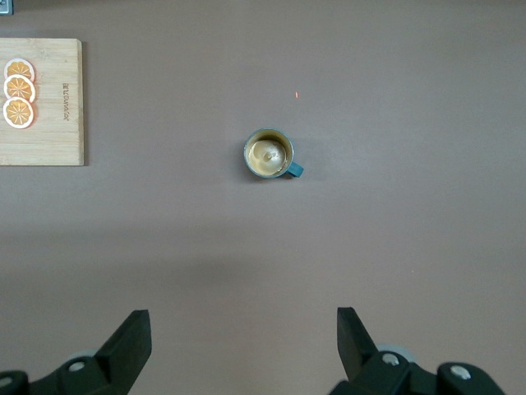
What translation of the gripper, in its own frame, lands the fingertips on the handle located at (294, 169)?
69 millimeters right, then 65 millimeters up, then 430 millimeters forward
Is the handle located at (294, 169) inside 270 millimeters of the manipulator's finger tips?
no
